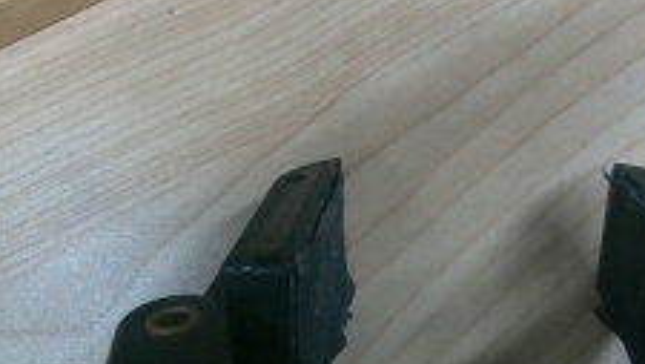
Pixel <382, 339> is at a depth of 4 in.
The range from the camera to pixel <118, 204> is 5 in.
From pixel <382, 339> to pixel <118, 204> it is 2 in.
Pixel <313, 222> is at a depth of 3 in.
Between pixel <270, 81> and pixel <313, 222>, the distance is 2 in.
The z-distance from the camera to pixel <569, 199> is 4 in.
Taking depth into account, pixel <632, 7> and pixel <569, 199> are 2 in apart.
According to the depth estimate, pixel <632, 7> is 5 in from the camera.
